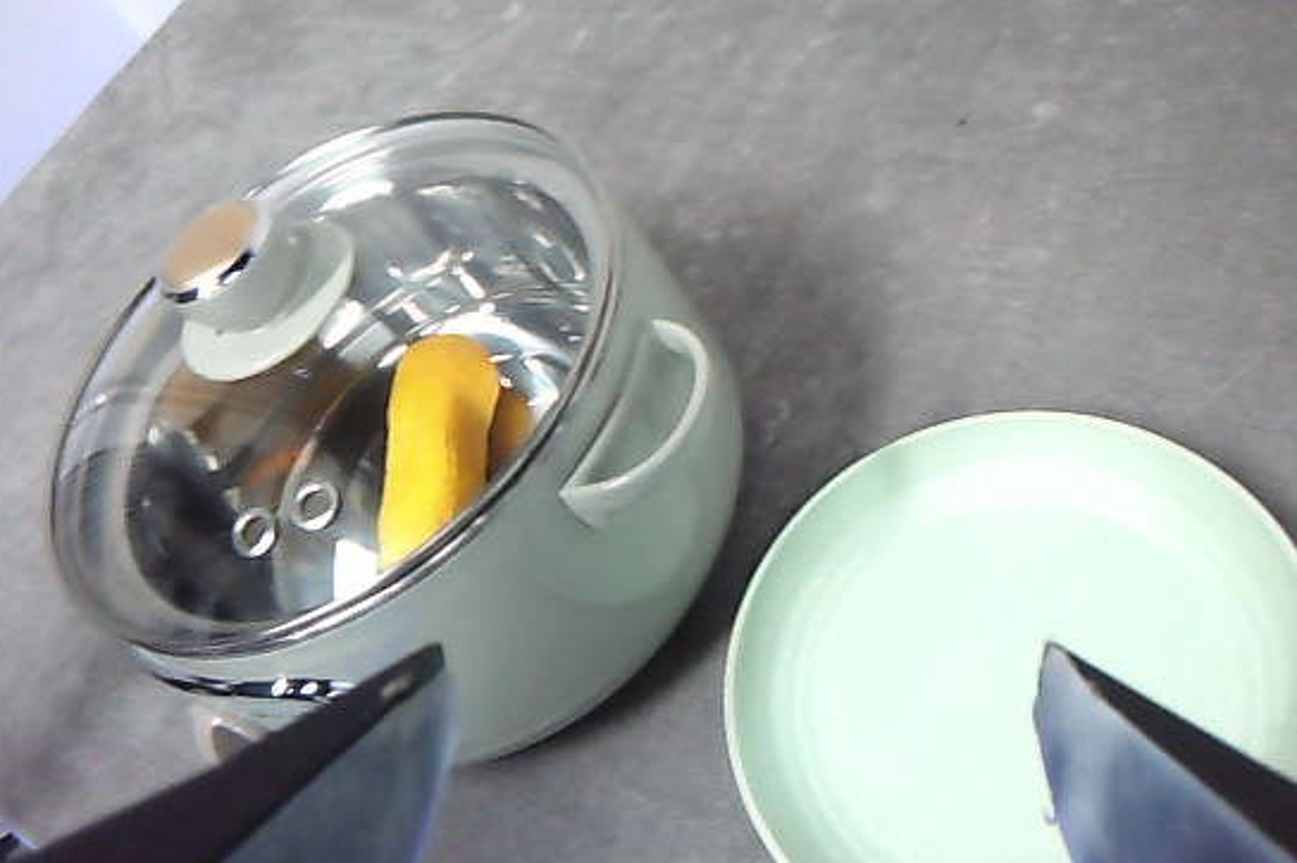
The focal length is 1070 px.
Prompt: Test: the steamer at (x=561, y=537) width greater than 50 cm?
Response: nope

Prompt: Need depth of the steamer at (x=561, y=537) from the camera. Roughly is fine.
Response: 0.35 m

